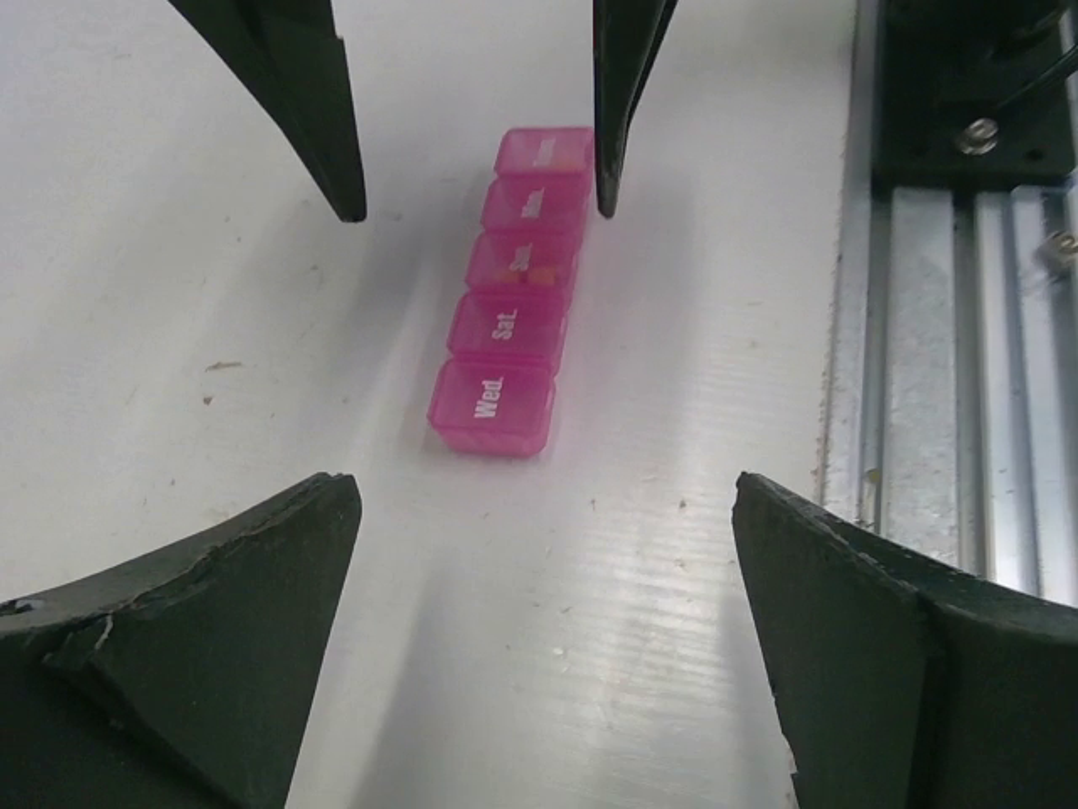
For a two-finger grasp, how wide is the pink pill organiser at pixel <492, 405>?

1.6 inches.

